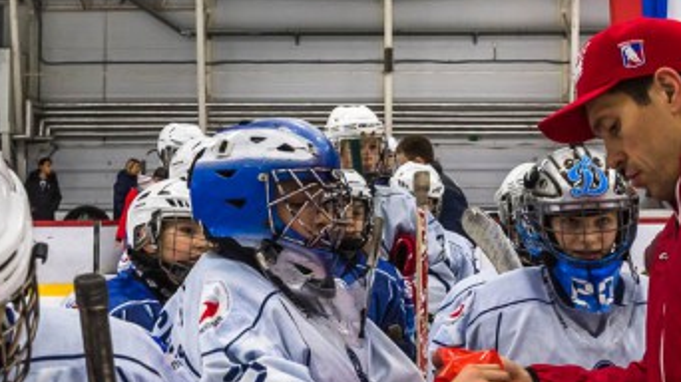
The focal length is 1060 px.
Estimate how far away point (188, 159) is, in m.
4.250
